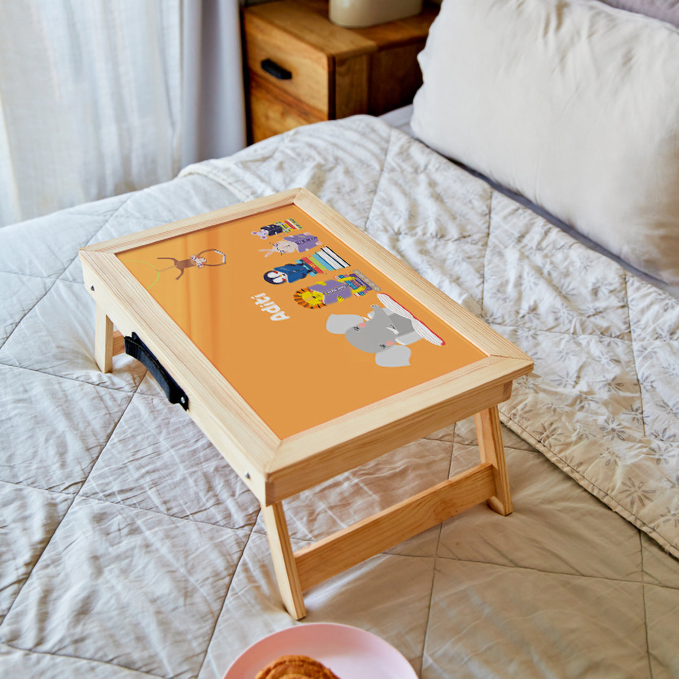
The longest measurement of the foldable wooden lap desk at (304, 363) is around 51 cm.
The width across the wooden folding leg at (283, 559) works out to 2 cm.
